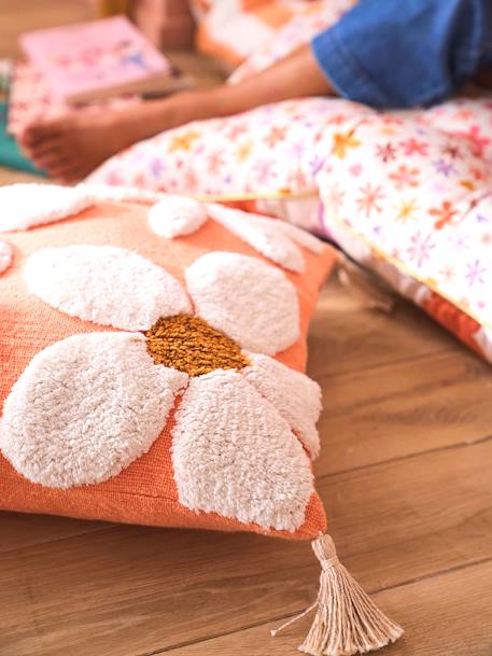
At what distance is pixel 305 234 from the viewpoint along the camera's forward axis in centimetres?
94

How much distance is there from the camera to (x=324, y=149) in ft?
3.30

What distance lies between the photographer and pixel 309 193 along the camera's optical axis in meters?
1.02

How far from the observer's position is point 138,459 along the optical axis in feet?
2.05

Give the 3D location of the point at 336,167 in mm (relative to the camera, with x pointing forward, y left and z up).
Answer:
(983, -110, 194)

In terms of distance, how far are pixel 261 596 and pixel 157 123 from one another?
78 centimetres

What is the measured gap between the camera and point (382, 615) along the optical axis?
0.62 m

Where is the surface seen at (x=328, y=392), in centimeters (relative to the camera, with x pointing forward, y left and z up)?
(88, -9, -7)

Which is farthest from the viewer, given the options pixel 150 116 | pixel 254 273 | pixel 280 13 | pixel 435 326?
pixel 280 13

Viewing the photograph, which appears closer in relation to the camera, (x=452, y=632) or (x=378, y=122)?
(x=452, y=632)

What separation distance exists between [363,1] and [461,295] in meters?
0.55

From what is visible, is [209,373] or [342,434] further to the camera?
[342,434]

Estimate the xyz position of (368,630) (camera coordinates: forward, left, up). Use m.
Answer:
(0.61, -0.09, -0.23)

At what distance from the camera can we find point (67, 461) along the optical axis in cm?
61

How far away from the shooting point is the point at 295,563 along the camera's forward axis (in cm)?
69

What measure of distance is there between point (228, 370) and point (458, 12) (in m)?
0.71

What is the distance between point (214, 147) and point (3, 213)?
0.39 meters

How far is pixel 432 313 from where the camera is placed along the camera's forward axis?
94 cm

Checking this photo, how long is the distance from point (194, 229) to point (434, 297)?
0.29m

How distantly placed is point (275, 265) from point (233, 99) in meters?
0.49

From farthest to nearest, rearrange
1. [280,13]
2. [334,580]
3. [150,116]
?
[280,13]
[150,116]
[334,580]

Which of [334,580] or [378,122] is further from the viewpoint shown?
[378,122]

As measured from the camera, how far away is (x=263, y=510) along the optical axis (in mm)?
605
